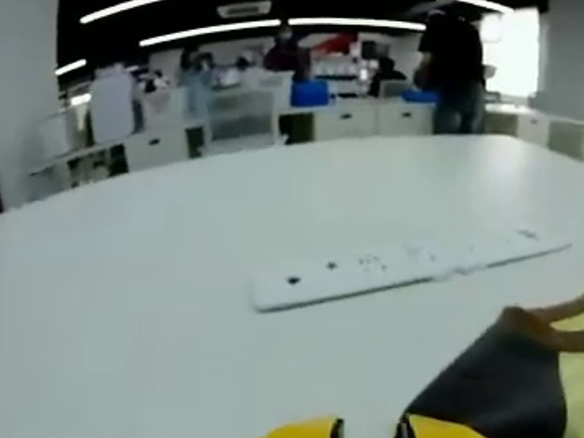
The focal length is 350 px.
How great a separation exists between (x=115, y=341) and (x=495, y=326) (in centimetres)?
25.0

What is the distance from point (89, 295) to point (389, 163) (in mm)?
481

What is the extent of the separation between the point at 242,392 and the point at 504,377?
13.2 cm

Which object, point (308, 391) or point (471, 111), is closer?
point (308, 391)

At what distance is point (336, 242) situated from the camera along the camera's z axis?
0.310 m

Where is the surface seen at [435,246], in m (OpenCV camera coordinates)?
(0.124, 0.022, 0.286)

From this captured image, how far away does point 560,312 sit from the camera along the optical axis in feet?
0.577

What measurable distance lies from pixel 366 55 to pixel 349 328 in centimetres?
533.8

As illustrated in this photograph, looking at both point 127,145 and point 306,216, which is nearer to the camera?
point 306,216

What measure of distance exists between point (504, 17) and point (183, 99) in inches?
192.55

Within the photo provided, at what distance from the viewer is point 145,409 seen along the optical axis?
0.158 meters

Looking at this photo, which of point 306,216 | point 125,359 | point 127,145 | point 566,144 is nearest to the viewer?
point 125,359

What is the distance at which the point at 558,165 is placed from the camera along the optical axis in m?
0.558

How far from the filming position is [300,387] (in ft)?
0.540

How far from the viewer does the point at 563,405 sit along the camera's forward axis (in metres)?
0.100

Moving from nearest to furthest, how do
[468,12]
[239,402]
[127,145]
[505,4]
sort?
[239,402], [127,145], [505,4], [468,12]

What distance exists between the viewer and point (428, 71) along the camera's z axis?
6.805 ft

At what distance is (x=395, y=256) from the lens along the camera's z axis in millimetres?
277

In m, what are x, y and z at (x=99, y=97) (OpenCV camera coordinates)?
(-1.200, -0.756, 1.808)

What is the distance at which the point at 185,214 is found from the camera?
1.416ft

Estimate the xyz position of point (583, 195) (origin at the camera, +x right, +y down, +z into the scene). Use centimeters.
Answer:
(43.2, -5.5, 39.5)

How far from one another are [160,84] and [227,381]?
454.8 cm

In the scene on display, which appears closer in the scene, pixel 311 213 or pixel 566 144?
pixel 311 213
